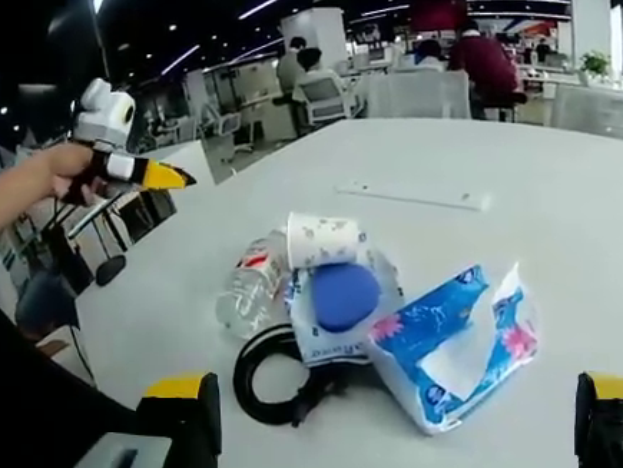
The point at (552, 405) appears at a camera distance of 16.3 cm.
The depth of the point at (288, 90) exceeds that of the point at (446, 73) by 196.6 cm.
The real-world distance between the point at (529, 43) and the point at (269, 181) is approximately 562.5 cm.
